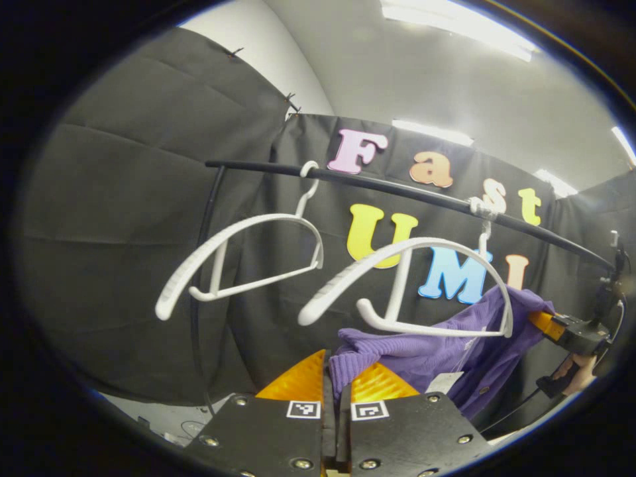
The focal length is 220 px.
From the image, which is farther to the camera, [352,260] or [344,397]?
[352,260]

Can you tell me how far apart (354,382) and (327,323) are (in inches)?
33.64

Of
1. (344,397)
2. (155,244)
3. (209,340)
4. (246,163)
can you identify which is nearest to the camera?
(344,397)

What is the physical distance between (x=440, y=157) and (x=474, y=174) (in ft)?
0.775

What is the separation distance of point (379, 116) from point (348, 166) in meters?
2.407

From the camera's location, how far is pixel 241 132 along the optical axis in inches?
35.05

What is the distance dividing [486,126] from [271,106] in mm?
2703

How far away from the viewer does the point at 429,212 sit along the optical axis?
3.121 ft

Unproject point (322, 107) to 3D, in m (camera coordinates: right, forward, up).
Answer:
(0.024, 2.286, 1.950)

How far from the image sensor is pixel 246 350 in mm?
914

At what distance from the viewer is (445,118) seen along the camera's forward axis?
6.721ft

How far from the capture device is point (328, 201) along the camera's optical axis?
1044 mm

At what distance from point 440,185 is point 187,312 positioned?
55.99 inches

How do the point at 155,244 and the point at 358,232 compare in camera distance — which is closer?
the point at 155,244

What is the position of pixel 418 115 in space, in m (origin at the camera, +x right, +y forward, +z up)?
(1.369, 2.252, 1.979)

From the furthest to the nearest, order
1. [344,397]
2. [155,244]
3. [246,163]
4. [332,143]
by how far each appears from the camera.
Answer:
1. [332,143]
2. [155,244]
3. [246,163]
4. [344,397]

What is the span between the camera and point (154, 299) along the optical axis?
616mm

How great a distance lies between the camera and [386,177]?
3.355 feet

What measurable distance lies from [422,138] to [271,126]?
0.898 metres

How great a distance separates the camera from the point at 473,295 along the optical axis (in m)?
0.785

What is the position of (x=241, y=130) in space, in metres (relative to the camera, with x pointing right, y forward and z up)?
(-0.392, 0.884, 0.614)

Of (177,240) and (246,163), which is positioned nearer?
(246,163)

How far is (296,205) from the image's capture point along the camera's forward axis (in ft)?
3.401
